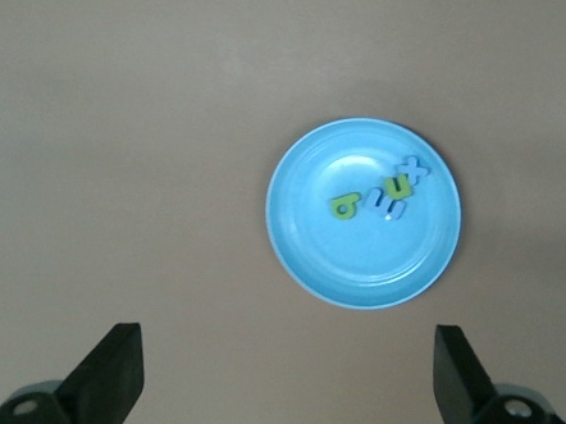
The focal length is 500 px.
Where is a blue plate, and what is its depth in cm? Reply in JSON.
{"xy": [361, 197], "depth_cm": 52.6}
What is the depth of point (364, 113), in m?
0.52
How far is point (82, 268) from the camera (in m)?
0.61
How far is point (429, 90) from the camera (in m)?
0.50
